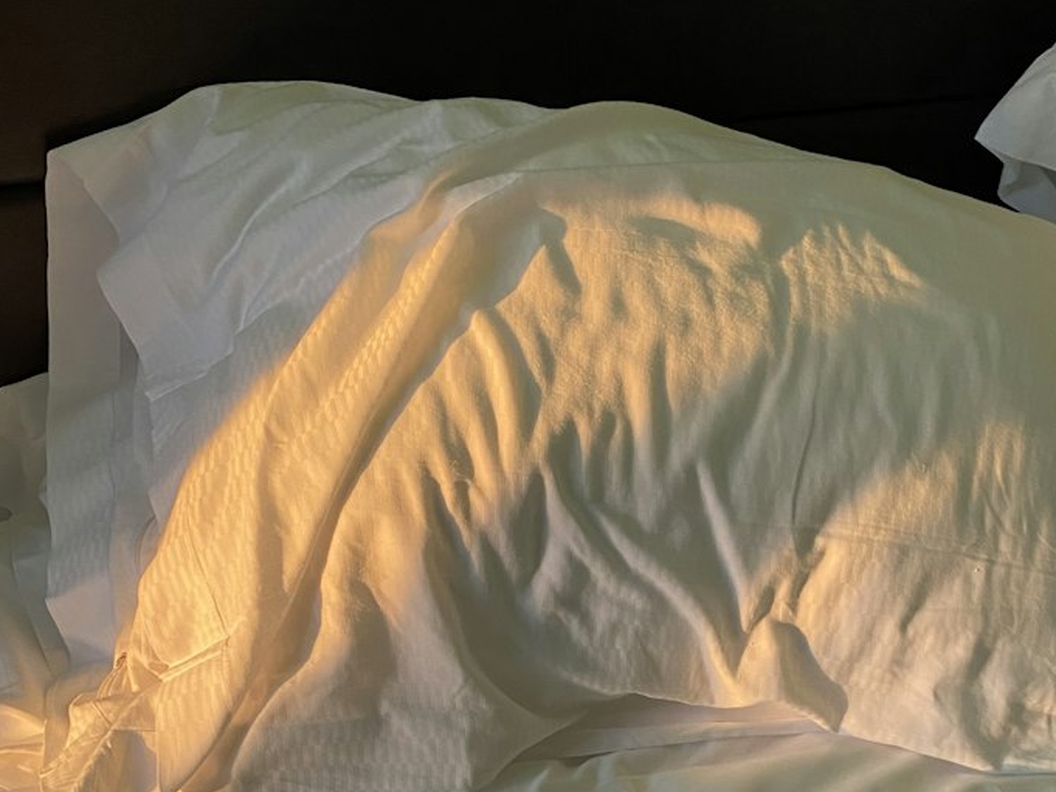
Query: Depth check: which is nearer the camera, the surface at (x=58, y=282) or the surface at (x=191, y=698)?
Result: The surface at (x=191, y=698)
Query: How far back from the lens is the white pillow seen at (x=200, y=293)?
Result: Roughly 1.42 meters
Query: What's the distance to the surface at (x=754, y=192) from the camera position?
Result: Roughly 1.36 meters
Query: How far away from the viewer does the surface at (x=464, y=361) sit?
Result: Roughly 1.31 meters
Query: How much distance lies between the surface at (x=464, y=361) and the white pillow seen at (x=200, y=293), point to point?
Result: Roughly 0.20 meters
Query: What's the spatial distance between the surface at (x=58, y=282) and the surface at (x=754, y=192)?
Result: Roughly 0.44 meters
